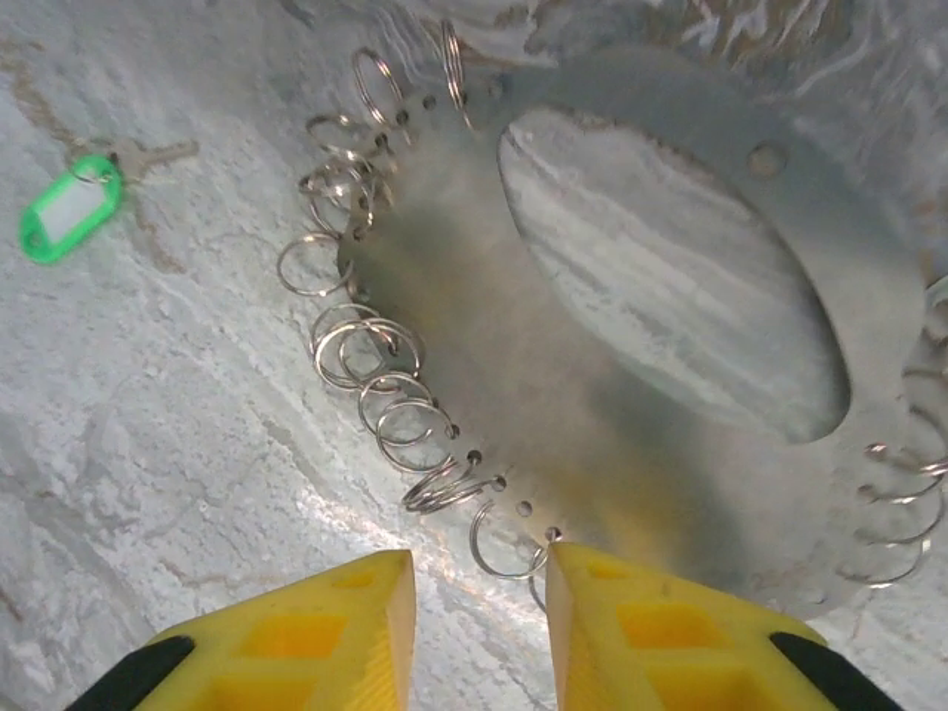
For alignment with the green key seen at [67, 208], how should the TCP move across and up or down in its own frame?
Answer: left by 142 millimetres and up by 34 millimetres
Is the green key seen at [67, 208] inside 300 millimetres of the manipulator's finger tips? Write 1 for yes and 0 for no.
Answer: 1
